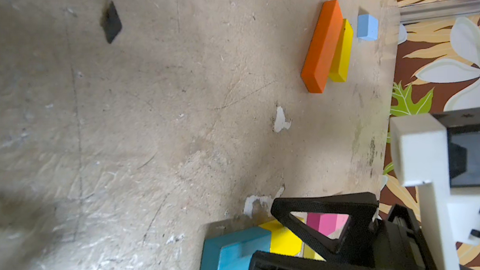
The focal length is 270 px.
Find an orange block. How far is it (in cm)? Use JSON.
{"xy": [315, 72], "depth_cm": 24.7}
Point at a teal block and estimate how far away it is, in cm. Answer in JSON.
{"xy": [228, 250], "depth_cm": 16.5}
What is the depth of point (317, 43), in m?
0.26
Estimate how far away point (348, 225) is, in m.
0.21
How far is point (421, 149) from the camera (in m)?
0.13
